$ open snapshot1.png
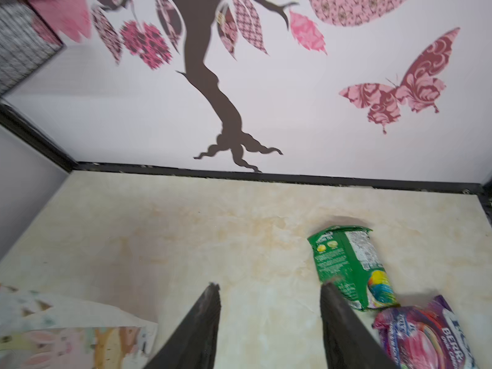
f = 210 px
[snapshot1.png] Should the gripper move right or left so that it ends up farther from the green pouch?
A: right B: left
B
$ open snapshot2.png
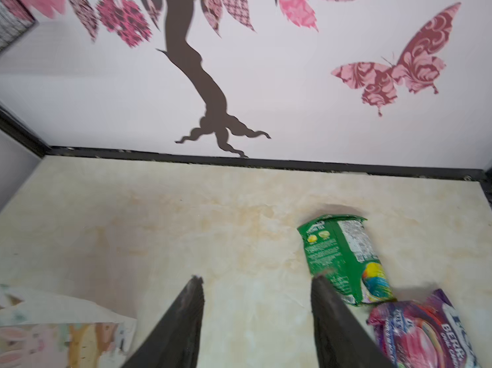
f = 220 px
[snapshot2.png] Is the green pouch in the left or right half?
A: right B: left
A
